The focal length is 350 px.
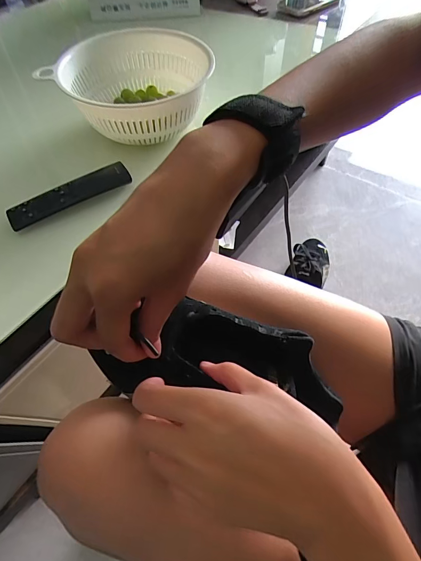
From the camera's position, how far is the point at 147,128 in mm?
435

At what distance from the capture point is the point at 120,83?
1.751 ft

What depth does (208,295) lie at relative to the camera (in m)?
0.324

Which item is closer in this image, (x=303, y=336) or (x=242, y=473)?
(x=242, y=473)

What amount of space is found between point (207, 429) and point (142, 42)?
1.793 feet

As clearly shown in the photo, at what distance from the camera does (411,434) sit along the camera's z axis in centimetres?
33.1

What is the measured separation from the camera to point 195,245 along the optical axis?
0.186 meters

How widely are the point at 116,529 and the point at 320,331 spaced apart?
0.231m

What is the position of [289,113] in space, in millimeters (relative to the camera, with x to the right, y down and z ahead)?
(44, -94, 193)

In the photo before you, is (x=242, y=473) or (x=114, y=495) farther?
(x=114, y=495)

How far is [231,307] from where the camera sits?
328 mm

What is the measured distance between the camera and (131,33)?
0.502 metres

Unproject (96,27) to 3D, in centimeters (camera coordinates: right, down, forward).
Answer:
(-23.5, -52.4, 71.7)

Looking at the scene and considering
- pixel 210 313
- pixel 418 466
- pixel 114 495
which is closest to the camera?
pixel 114 495

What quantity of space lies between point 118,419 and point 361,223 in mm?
985

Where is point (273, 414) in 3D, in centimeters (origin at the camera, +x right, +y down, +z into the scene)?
(3.4, 7.3, 18.7)

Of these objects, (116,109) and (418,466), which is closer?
(418,466)

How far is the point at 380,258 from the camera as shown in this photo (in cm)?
96.1

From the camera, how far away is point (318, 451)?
0.175 meters

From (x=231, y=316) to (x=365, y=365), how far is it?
0.163m

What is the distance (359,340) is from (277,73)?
1.130 meters

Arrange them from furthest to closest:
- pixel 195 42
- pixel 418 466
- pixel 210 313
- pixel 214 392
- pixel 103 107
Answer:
pixel 195 42 → pixel 103 107 → pixel 418 466 → pixel 210 313 → pixel 214 392

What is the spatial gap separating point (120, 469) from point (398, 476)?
0.259m
